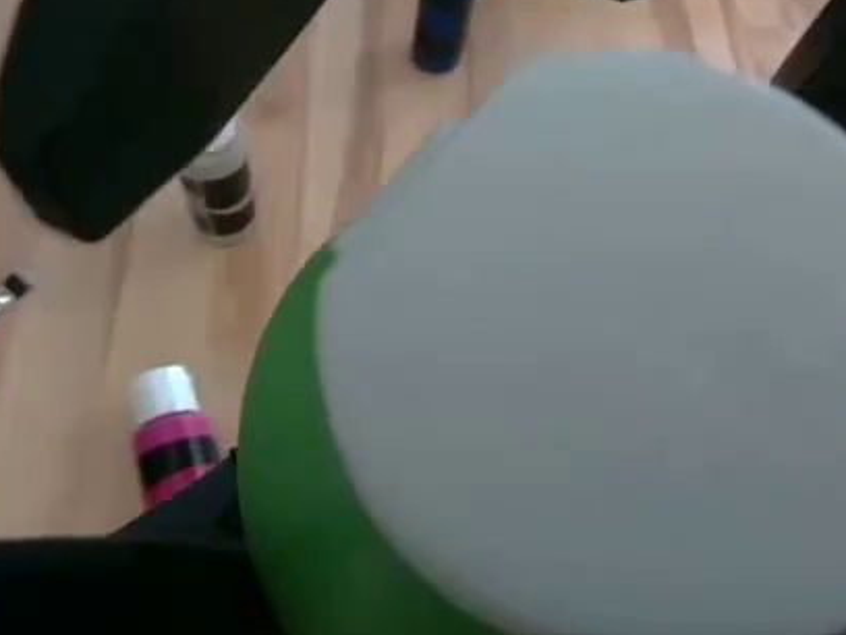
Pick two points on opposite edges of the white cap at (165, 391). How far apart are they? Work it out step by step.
Real size: about 2.6 cm
Opposite edges: (132, 401), (191, 384)
Apparent size = sqrt((191 - 132)^2 + (401 - 384)^2) = 61 px
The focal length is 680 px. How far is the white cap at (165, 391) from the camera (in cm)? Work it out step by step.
Depth = focal length * real size / apparent size = 680 * 2.6 / 61 = 29.0 cm
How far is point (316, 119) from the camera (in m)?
0.411
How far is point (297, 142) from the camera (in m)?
0.401
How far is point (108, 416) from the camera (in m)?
0.316
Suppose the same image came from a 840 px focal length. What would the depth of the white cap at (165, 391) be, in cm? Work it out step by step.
Depth = focal length * real size / apparent size = 840 * 2.6 / 61 = 35.8 cm
